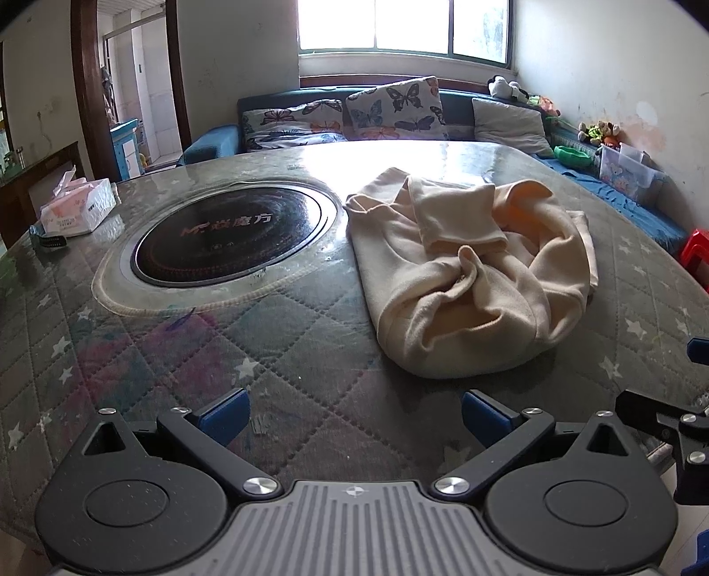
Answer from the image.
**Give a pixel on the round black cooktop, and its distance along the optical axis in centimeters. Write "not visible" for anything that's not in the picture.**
[231, 235], 33 cm

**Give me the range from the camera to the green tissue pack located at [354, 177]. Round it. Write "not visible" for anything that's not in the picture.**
not visible

